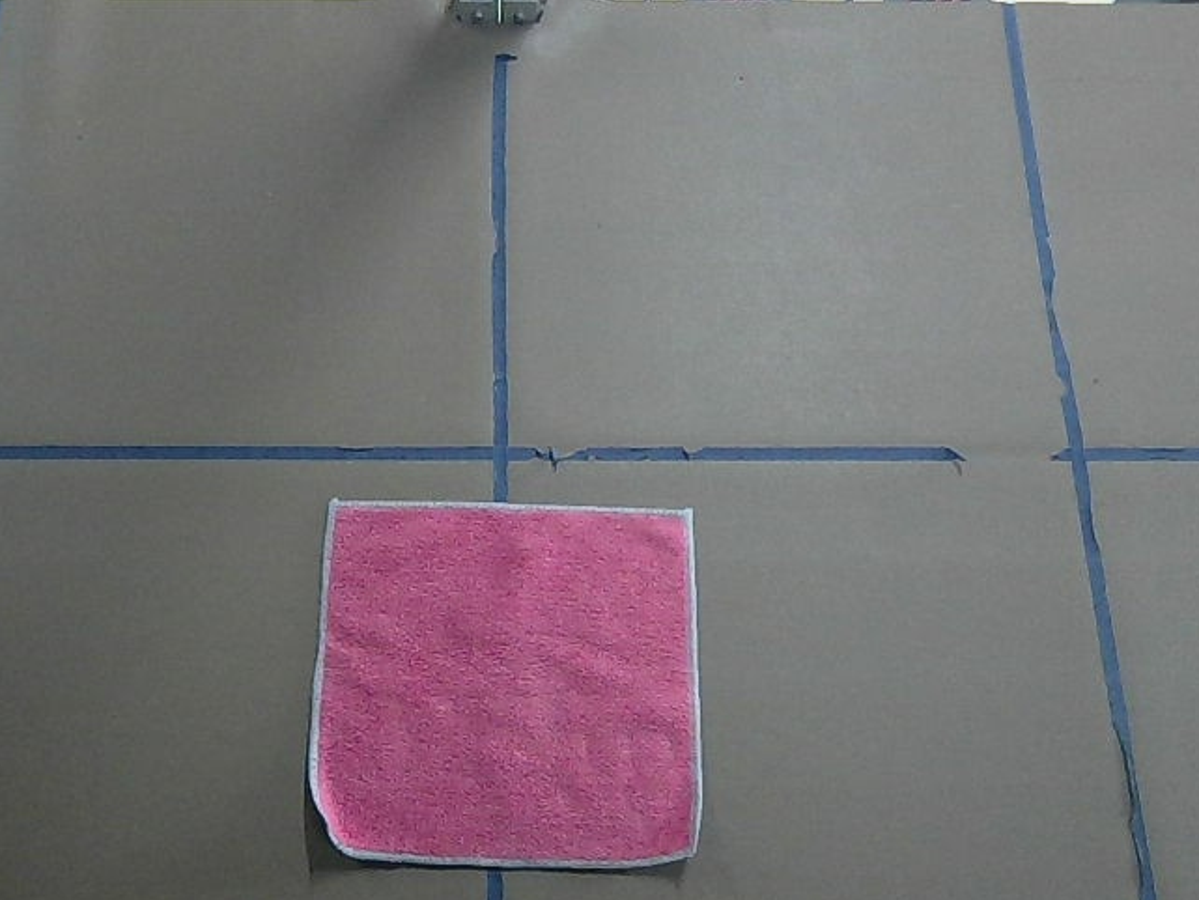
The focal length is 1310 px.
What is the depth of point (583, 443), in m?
0.898
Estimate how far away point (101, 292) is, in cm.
93.9
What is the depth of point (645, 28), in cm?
102.8
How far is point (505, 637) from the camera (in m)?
0.846
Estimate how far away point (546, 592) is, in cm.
85.8
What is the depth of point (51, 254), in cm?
94.7
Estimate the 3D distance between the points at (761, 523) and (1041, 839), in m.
0.267
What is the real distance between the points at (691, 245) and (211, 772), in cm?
51.0
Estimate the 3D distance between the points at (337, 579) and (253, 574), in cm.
5.6
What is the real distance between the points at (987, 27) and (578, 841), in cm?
72.6
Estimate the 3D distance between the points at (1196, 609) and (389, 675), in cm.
53.0
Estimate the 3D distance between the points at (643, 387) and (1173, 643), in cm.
39.0
